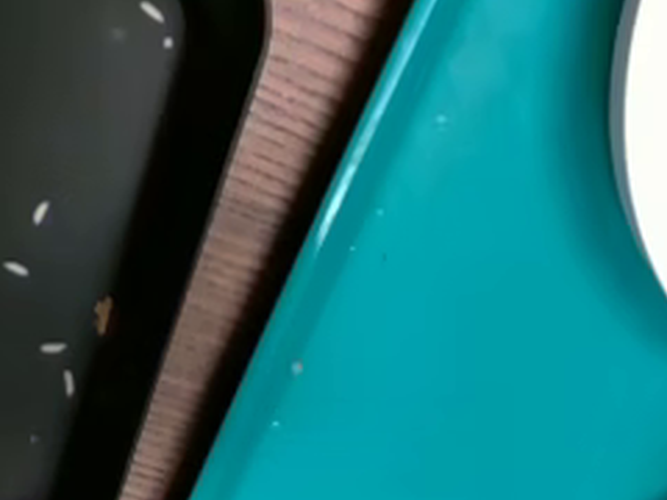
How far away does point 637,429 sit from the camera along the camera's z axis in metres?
0.279

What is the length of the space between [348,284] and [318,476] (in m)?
0.055

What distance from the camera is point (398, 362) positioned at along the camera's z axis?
252 millimetres

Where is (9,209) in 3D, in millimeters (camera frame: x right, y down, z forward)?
(-78, -10, 211)

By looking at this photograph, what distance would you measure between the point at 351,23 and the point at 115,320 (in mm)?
92

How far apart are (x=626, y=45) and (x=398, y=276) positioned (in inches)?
2.90

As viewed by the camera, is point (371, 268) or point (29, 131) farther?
point (371, 268)

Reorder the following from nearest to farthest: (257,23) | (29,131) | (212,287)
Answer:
(257,23) < (29,131) < (212,287)

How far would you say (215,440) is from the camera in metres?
0.243

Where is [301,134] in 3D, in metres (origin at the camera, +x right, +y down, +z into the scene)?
(-0.009, -0.028, 0.233)

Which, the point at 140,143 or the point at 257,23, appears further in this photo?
the point at 140,143

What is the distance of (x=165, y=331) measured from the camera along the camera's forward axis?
19.4 cm

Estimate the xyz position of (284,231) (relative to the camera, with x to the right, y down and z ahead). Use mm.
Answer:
(-13, -4, 237)

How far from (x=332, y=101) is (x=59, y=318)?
0.284 ft

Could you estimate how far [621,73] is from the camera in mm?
236

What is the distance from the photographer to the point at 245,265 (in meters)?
0.236

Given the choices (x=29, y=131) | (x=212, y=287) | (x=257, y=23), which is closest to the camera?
(x=257, y=23)

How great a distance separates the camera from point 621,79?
9.28 inches

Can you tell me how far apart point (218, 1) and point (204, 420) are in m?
0.108

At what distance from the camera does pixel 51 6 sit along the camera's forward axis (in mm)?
205

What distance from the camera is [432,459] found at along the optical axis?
0.857ft

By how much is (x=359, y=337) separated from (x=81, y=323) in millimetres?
74

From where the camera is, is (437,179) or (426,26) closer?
(426,26)
